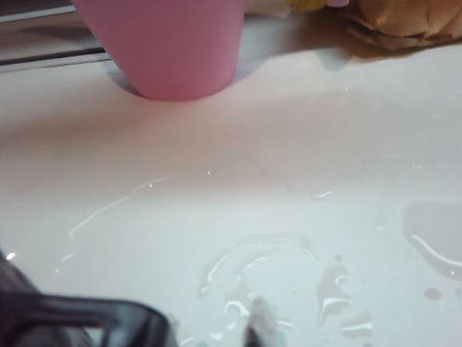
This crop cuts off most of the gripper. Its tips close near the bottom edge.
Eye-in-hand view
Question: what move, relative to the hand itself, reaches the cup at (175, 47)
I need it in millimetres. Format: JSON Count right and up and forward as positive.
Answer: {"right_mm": -36, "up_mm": 39, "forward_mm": 180}

